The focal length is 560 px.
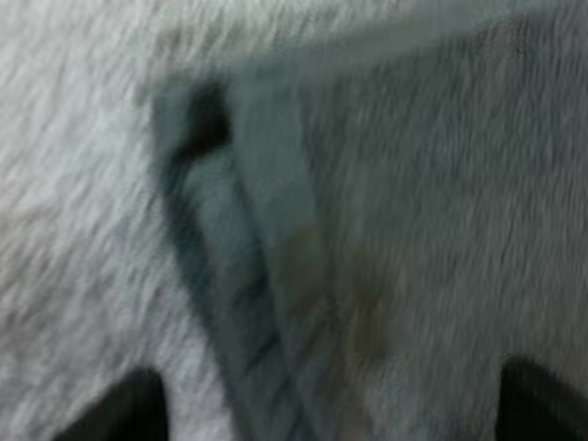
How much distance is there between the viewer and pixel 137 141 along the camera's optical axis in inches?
4.07

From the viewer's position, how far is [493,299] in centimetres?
20.7

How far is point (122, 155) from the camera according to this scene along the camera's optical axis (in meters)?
0.102

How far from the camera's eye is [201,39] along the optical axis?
109 millimetres

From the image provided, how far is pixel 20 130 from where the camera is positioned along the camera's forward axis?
0.090 m

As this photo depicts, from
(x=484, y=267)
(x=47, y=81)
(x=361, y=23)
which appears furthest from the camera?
(x=484, y=267)

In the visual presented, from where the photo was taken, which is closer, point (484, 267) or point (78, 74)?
point (78, 74)

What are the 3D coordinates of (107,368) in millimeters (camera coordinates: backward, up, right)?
(-106, -26, -37)

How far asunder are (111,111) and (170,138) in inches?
0.48

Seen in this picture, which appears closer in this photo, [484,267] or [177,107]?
[177,107]

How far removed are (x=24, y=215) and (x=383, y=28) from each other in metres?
0.097

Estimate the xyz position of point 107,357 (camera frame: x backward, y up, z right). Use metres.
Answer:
(-0.105, -0.024, -0.037)

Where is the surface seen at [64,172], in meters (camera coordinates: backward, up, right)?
(-0.095, 0.010, -0.041)

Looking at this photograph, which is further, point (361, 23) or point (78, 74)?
point (361, 23)

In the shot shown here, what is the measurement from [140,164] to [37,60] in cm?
2.4

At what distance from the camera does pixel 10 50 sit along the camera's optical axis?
3.42 inches

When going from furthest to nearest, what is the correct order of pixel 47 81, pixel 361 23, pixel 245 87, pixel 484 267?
pixel 484 267 > pixel 361 23 > pixel 245 87 > pixel 47 81

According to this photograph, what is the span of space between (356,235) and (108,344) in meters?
0.070

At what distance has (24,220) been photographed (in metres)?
0.092

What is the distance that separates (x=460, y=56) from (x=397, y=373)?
0.321 ft

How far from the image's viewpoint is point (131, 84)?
0.331 feet

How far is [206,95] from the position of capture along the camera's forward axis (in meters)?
0.112

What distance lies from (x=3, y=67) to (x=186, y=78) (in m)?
0.032
